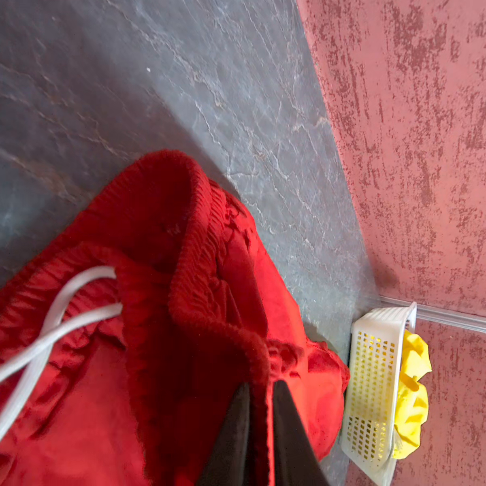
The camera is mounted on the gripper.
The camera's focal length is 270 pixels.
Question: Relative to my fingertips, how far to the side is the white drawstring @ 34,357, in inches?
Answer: left by 3.8 inches

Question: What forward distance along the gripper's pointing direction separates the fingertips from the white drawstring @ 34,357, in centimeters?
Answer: 2.3 centimeters

